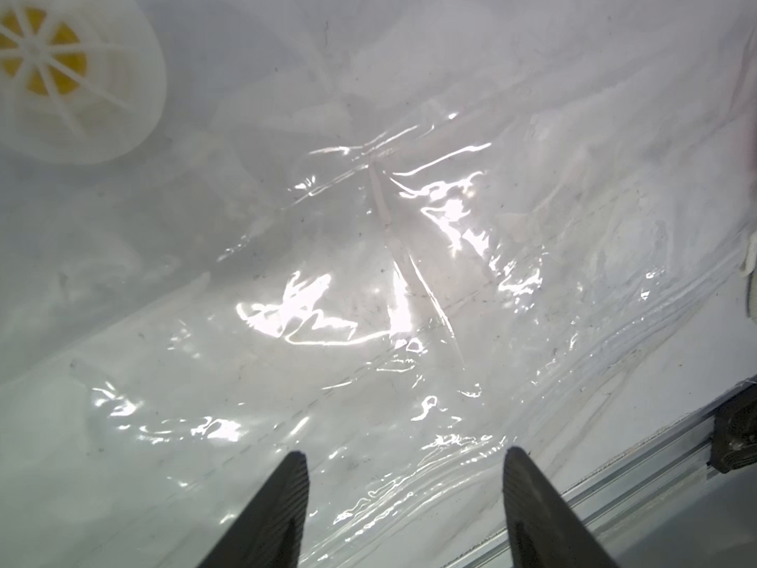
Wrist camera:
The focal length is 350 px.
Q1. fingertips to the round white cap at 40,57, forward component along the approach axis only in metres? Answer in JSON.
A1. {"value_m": 0.052}

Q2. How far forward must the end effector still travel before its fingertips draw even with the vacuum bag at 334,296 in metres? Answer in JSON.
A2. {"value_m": 0.068}

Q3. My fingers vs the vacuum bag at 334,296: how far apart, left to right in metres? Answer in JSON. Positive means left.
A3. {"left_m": 0.023}

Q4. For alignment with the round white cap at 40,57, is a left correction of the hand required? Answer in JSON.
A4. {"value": true}

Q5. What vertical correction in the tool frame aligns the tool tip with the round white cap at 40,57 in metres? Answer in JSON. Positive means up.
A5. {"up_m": 0.092}

